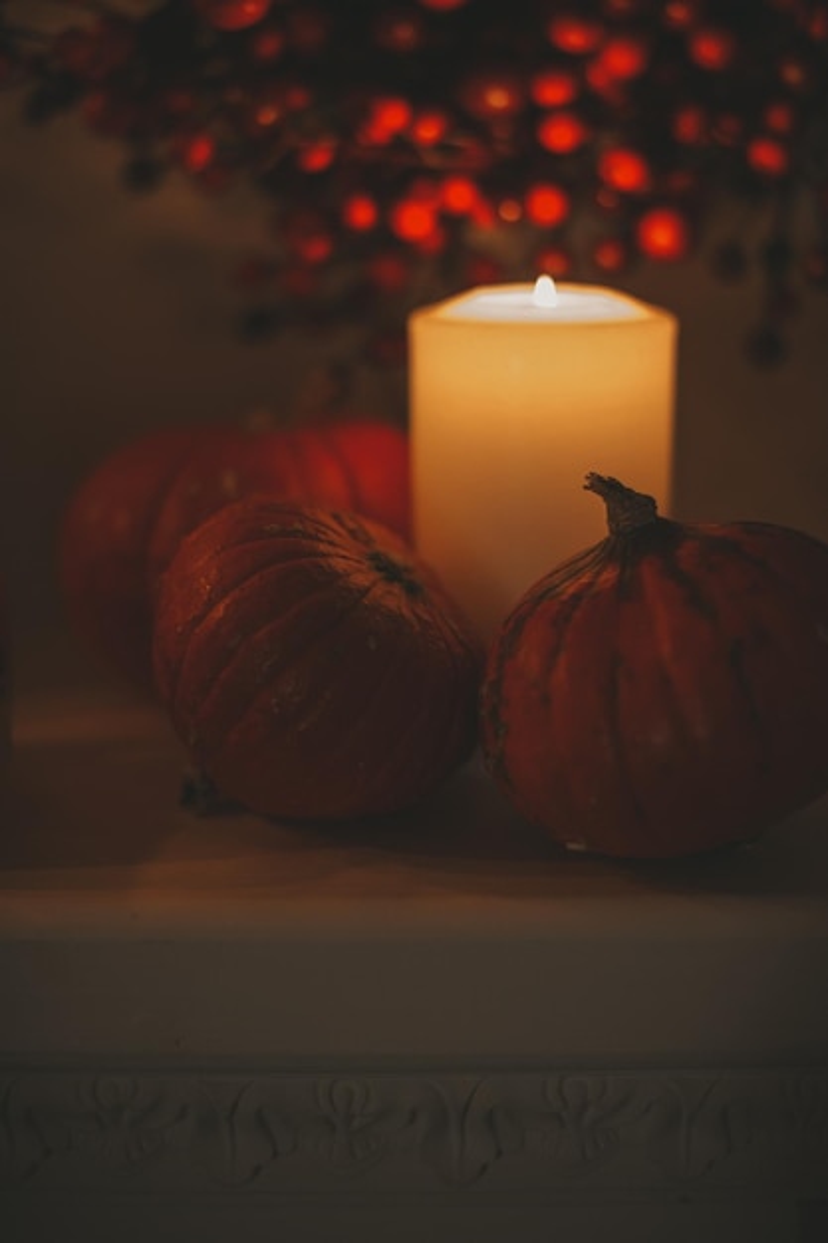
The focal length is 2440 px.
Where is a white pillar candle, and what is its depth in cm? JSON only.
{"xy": [533, 429], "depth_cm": 90.1}
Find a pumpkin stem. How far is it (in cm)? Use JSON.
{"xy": [622, 503], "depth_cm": 80.4}
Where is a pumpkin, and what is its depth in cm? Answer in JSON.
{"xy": [189, 491], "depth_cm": 96.9}
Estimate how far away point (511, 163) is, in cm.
102.5
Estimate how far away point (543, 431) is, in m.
0.900
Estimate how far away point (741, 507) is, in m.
1.121
